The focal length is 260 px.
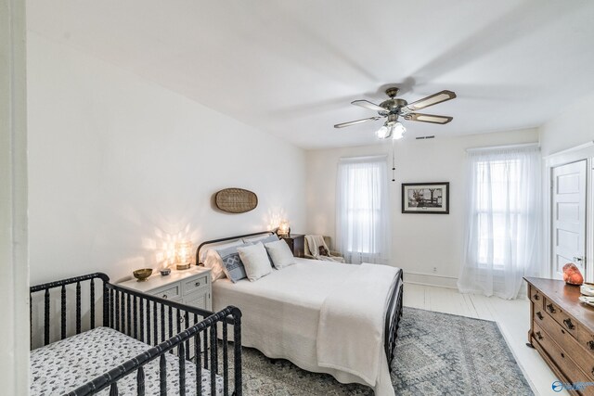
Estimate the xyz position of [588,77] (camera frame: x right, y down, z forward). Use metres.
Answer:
(2.67, -1.11, 2.43)

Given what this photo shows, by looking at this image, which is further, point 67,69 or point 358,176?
point 358,176

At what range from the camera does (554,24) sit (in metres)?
1.72

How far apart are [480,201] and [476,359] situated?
2643mm

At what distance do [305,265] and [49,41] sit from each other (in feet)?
10.9

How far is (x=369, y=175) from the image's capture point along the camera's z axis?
201 inches

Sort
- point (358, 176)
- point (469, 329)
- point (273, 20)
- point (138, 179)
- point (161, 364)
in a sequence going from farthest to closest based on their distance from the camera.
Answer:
point (358, 176) > point (469, 329) > point (138, 179) > point (273, 20) > point (161, 364)

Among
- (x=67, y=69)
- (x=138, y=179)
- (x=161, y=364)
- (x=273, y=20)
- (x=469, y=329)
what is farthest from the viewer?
(x=469, y=329)

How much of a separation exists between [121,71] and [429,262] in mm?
5140

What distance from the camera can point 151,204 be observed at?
264 centimetres

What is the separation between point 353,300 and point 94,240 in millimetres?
2268

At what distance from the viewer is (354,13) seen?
1.65 m

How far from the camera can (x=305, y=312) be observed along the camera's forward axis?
2.39 metres

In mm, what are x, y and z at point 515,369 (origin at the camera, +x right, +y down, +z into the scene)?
(2014, 1582, 2439)

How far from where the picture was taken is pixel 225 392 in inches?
59.0

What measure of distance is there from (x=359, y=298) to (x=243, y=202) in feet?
6.94

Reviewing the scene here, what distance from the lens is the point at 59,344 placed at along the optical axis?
5.87 ft

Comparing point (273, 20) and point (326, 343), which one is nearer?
point (273, 20)

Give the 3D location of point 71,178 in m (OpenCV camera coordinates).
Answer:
(-1.75, -0.15, 2.05)

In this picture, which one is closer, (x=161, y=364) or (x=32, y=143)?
(x=161, y=364)

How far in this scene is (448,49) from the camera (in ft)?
6.50

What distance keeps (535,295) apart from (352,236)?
2871 millimetres

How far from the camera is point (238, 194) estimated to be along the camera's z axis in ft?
12.3
